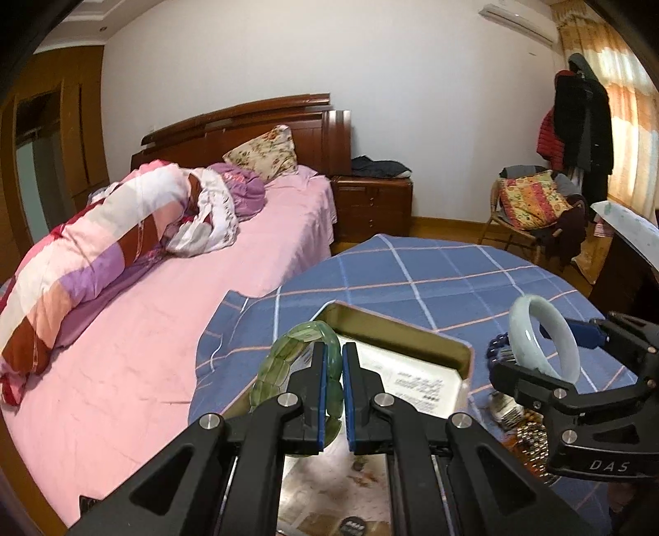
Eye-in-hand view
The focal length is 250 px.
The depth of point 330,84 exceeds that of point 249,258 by 71.3 cm.
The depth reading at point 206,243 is 76.4 cm.
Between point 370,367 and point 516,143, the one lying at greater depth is point 516,143.
